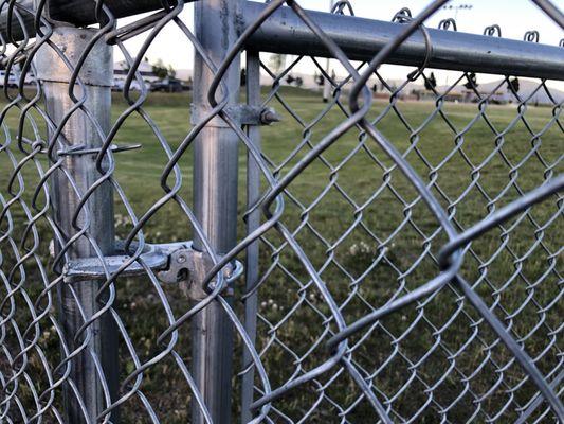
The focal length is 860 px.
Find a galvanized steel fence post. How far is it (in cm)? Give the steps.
Pixel: (87, 217)
Edge pixels: (71, 27), (90, 421)
Span in pixels = sqrt((90 - 71)^2 + (421 - 27)^2) = 394 px
Physical span: about 41.3 cm
Distance = focal length * physical span / span in pixels = 860 * 41.3 / 394 = 90.1 cm
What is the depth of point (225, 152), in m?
0.79
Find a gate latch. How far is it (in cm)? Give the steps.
Pixel: (160, 263)
Edge pixels: (67, 263), (242, 269)
Span in pixels = sqrt((242 - 67)^2 + (269 - 263)^2) = 175 px
Physical span: about 16.8 cm
Distance = focal length * physical span / span in pixels = 860 * 16.8 / 175 = 82.6 cm
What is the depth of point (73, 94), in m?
0.86
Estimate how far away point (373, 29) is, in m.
0.82
